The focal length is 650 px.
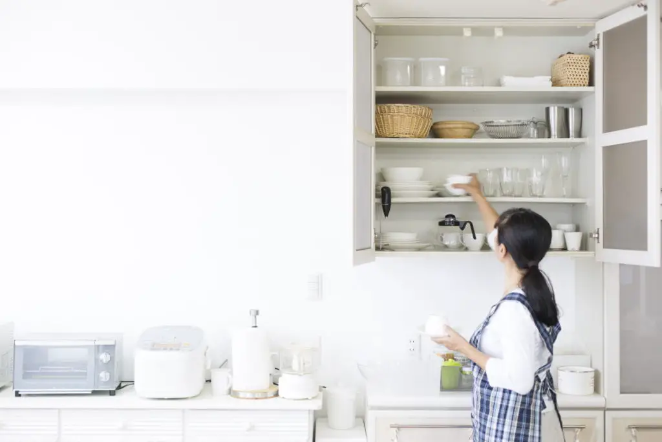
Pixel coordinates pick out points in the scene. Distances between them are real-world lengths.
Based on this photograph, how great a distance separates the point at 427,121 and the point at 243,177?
2.96 ft

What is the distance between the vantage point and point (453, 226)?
3020 mm

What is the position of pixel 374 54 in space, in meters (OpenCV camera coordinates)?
(0.19, -0.73, 2.87)

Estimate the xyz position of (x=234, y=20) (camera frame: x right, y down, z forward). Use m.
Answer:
(-0.44, -0.91, 2.96)

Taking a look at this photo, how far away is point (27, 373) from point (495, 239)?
6.66 ft

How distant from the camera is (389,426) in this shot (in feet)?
8.71

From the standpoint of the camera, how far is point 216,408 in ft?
8.84

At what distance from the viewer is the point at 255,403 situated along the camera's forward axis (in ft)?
8.91

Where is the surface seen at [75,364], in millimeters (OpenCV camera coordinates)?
(-1098, 616, 2803)

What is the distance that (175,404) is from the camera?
8.88 feet

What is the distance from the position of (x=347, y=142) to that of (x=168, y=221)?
960mm

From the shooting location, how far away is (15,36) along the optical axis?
2941mm

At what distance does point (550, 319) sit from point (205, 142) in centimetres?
177

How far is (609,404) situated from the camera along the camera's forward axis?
2703 mm

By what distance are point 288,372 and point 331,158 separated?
100 cm

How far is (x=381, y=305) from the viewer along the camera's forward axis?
3080 millimetres

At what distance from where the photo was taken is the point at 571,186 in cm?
299

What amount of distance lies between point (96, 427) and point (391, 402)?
1231 mm
